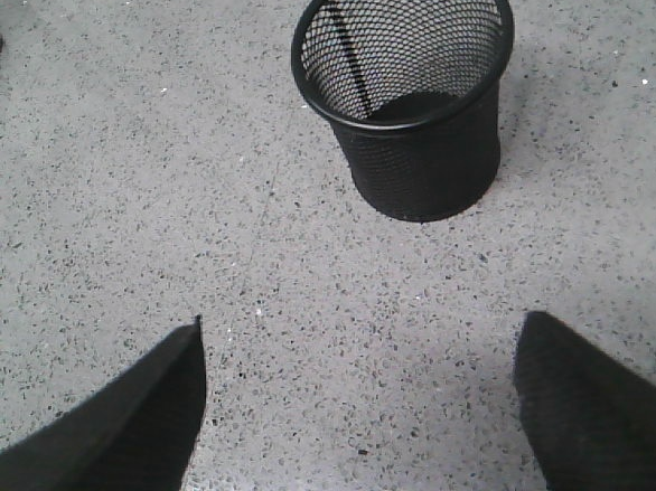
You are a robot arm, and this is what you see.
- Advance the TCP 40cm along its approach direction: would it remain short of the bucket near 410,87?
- no
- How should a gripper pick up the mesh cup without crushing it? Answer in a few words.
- Pinch one side of the rim gently.
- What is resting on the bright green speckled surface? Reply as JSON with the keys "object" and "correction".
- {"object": "a black mesh cup", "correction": "The speckled surface is grey, not bright green."}
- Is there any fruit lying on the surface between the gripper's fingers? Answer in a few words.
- No, there is no fruit.
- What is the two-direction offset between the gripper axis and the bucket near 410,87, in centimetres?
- right 2.9cm; up 2.8cm
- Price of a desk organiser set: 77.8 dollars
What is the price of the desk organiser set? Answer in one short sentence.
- The desk organiser set costs 77.8 dollars.
